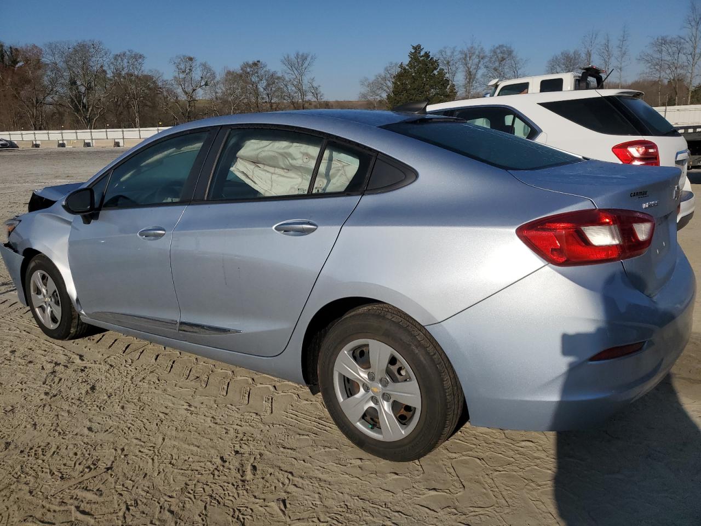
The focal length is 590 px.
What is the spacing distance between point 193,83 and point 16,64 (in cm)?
2566

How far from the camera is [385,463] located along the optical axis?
9.10 feet

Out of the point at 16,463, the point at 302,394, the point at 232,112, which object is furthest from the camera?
the point at 232,112

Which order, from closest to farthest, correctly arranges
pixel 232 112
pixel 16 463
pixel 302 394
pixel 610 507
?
pixel 610 507
pixel 16 463
pixel 302 394
pixel 232 112

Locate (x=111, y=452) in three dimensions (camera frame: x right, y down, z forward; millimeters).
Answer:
(-1181, 935, 2939)

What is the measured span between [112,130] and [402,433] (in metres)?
61.4

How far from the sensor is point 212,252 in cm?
311

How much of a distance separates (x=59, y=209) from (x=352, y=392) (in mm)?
2728

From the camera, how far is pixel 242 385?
367 centimetres

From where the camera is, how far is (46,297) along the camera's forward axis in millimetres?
4438

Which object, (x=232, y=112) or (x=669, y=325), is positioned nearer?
(x=669, y=325)

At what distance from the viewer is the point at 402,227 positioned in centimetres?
248

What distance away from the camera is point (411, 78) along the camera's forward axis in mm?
57781

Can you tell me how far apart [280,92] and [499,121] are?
227ft

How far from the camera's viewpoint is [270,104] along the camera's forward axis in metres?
69.4

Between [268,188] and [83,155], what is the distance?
35.6 m

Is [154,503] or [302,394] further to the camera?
[302,394]

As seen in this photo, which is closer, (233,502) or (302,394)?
(233,502)

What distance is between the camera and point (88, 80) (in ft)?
251

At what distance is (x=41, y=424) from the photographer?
3.22 metres

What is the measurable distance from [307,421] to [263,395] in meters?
0.43

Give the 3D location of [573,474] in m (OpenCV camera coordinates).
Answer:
(0.98, 0.93, 2.62)

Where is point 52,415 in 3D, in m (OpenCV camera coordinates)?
(-1.67, 0.85, 3.33)
